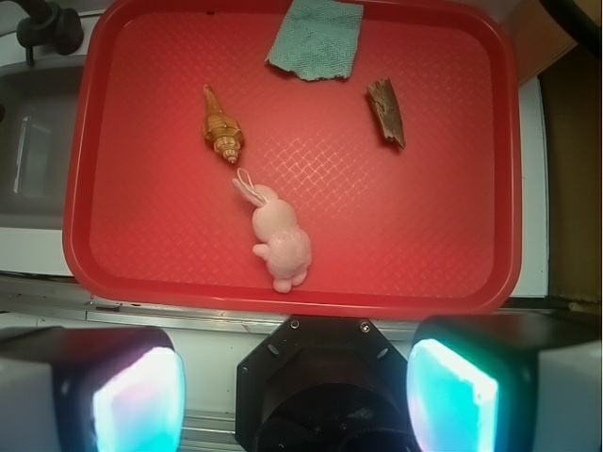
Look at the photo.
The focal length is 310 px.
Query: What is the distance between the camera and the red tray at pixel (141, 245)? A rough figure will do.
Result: About 11 inches.
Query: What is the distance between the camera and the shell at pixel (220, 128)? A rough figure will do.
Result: About 10 inches.
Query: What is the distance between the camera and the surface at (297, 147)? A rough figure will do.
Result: About 11 inches.
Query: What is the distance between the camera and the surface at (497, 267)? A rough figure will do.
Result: About 11 inches.
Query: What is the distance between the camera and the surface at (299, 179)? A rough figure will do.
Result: About 11 inches.
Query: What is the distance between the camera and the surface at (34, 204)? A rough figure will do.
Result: About 11 inches.
